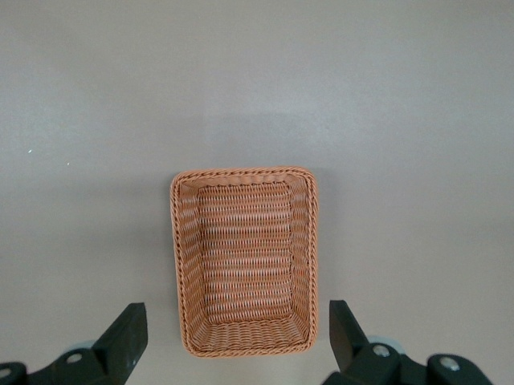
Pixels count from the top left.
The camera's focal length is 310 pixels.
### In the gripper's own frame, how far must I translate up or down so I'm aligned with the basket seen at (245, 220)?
The gripper should go 38 millimetres down.

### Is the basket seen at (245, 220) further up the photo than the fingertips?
Yes.

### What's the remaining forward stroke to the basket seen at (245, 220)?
It's 411 millimetres.

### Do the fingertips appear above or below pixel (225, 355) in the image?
The fingertips appear above pixel (225, 355) in the image.

